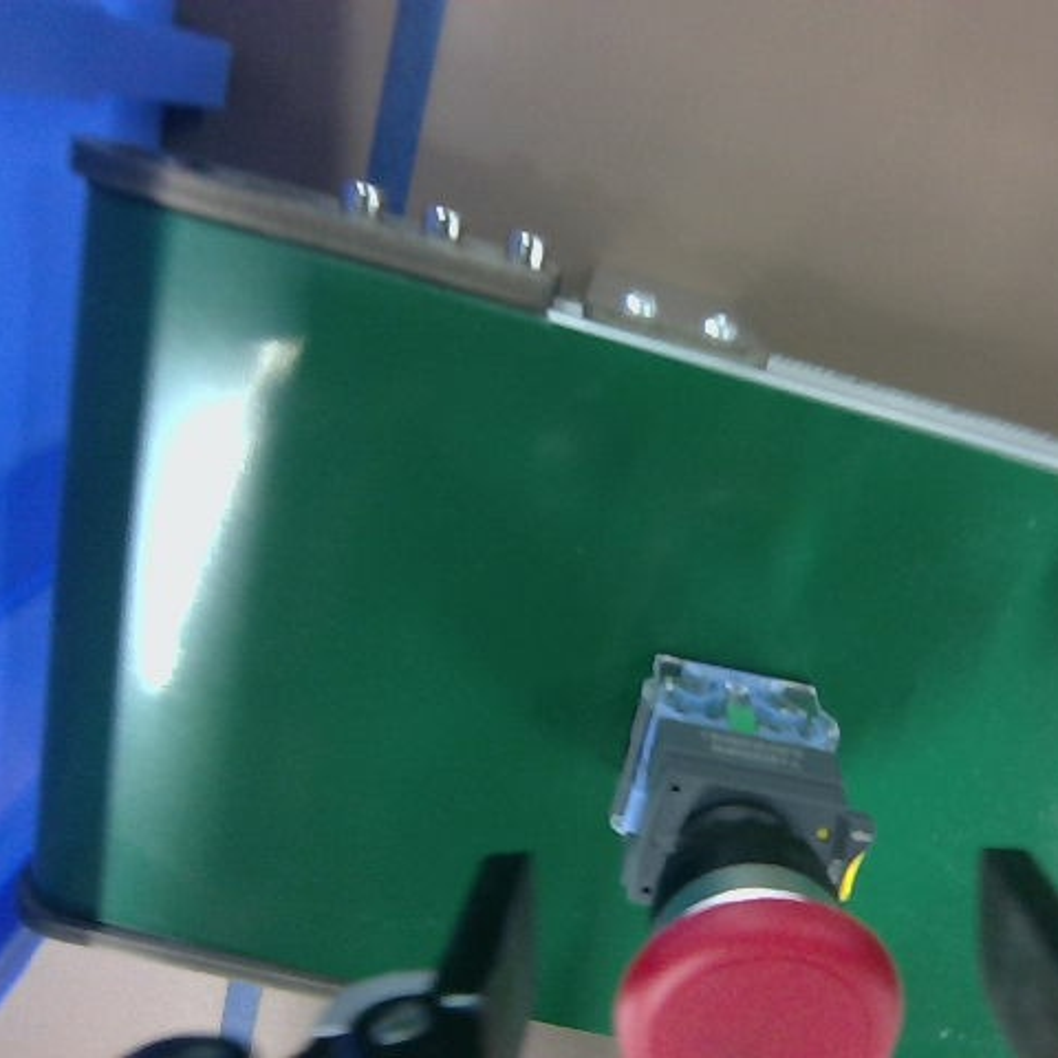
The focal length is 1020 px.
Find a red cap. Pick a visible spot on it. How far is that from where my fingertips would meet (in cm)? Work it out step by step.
Where the fingertips would meet: pixel (750, 899), depth ≈ 16.0 cm
Red cap: pixel (757, 979), depth ≈ 14.4 cm
Forward = object depth - fingertip depth = 14.4 - 16.0 = -1.6 cm
Right of the fingertips ≈ 0.0 cm
Down from the fingertips ≈ 0.5 cm
Straight-line distance = √(forward² + right² + down²) = √((-1.6)² + 0.0² + 0.5²) = 1.7 cm
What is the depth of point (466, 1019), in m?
0.108
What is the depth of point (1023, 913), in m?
0.127
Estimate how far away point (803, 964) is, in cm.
14.4
